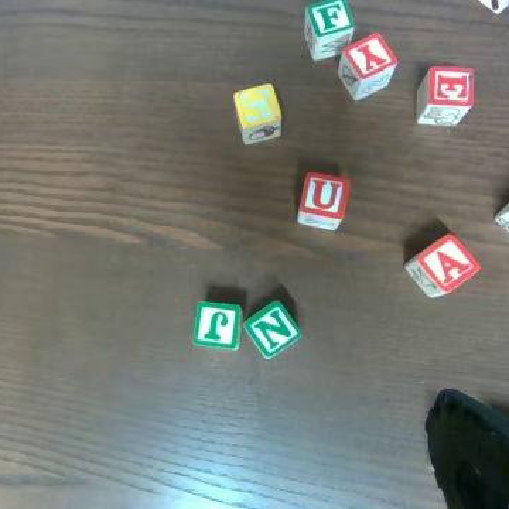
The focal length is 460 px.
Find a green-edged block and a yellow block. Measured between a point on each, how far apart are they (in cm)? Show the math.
Green-edged block: at (272, 327), depth ≈ 30.9 cm
Yellow block: at (256, 99), depth ≈ 34.3 cm
Offset across the image ≈ 16.5 cm
Depth offset = 34.3 - 30.9 = 3.4 cm
Straight-line distance = sqrt(offset across the image^2 + depth offset^2) = sqrt(16.5^2 + 3.4^2) = 16.8 cm
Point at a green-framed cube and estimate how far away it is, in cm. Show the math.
Pixel: (331, 44)
Edges: (306, 33), (354, 22)
Size in the image = sqrt((354 - 306)^2 + (33 - 22)^2) = 49 px
Physical size ≈ 3.6 cm
Depth = focal length * physical size / size in the image = 460 * 3.6 / 49 = 33.8 cm
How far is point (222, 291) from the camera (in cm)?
34.8
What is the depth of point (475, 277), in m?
0.32
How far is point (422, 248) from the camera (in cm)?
33.4
